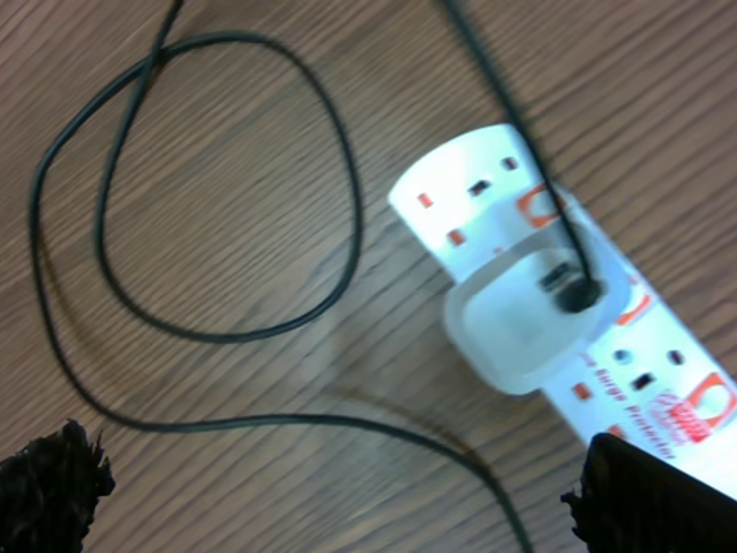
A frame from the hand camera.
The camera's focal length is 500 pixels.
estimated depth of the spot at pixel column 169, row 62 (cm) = 27.7
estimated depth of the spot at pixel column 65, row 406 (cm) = 27.9
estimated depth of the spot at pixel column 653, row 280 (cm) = 24.1
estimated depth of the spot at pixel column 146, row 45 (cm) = 27.9
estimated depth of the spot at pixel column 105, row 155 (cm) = 28.1
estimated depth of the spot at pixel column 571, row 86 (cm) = 24.9
